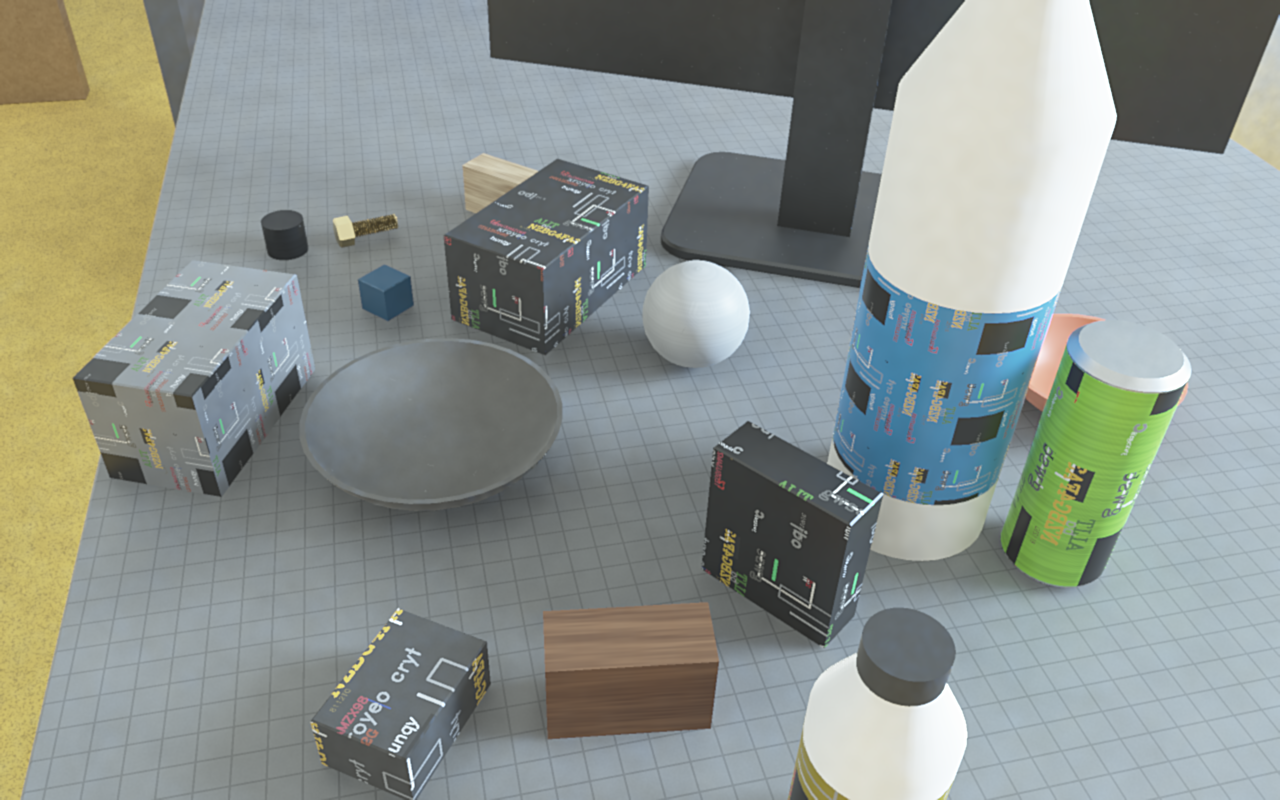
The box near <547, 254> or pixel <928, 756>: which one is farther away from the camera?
The box near <547, 254>, I'd say.
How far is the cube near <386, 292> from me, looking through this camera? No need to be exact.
Its depth is about 699 mm.
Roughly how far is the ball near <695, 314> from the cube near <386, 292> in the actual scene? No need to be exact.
Approximately 209 mm.
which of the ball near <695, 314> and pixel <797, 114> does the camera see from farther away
Pixel <797, 114>.
